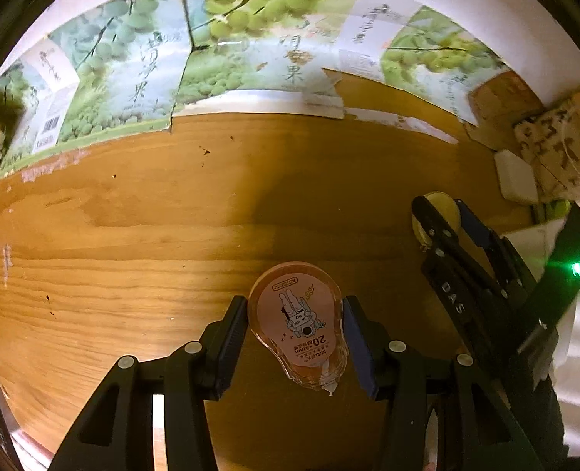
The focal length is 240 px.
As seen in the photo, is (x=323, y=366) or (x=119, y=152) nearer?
(x=323, y=366)

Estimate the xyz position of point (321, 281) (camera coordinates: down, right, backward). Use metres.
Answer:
(0.021, 0.014, -0.107)

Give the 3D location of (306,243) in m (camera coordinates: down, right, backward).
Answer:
(0.006, 0.012, -0.176)

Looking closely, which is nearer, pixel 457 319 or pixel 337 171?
pixel 457 319

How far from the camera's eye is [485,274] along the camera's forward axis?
4.53 inches

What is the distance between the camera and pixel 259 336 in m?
0.105

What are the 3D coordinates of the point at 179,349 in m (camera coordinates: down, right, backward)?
(0.040, -0.040, -0.070)

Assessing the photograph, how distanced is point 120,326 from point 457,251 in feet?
0.847

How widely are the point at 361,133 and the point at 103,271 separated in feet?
0.831

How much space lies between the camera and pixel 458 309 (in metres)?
0.106

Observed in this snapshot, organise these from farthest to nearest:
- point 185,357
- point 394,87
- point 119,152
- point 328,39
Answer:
point 394,87
point 328,39
point 119,152
point 185,357

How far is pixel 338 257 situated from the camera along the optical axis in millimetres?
179

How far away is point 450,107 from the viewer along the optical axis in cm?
22.0

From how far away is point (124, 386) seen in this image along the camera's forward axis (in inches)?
1.92

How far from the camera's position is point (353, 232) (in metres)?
0.183

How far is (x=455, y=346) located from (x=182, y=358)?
10.40 inches

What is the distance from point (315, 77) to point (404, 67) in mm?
126

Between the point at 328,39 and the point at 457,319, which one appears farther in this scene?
the point at 328,39

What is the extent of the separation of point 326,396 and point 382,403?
64 mm

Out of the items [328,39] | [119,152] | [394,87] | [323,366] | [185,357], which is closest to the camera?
[185,357]

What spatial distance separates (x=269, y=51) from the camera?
0.616 feet

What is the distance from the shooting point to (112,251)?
0.151 metres

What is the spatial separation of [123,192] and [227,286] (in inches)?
4.58
